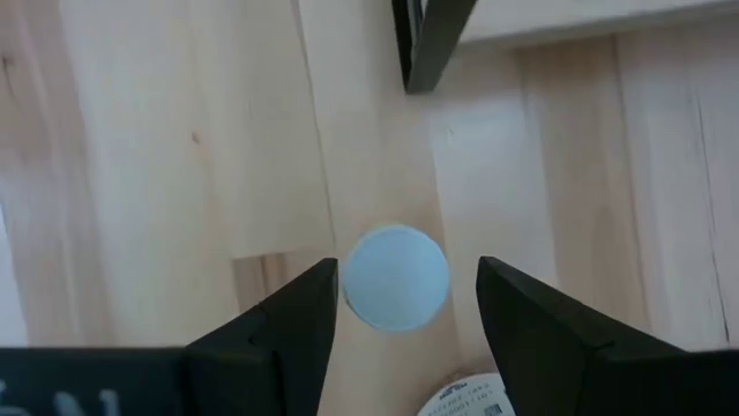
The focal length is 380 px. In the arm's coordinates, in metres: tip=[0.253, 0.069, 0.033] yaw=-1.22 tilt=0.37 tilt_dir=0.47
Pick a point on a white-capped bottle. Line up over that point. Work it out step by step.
White-capped bottle: pixel (395, 277)
Where the gripper would land: (411, 273)
Gap right in the image ≈ -0.005 m
Gap up in the image ≈ 0.002 m
Image right, in the arm's axes = (cos(yaw), sin(yaw)) = (cos(-1.22), sin(-1.22)) = (0.344, -0.939)
Image up, in the arm's axes = (-sin(yaw), cos(yaw)) = (0.939, 0.344)
Move = gap right × image right + gap up × image up = -0.005 × (0.344, -0.939) + 0.002 × (0.939, 0.344) = (0.000, 0.005) m
Goal = tip + move = (0.253, 0.069) + (0.000, 0.005) = (0.253, 0.074) m
Distance to move = √(0.000² + 0.005²) = 0.005 m
Lined up before moving (within 0.02 m)? 0.005 < 0.02, so yes
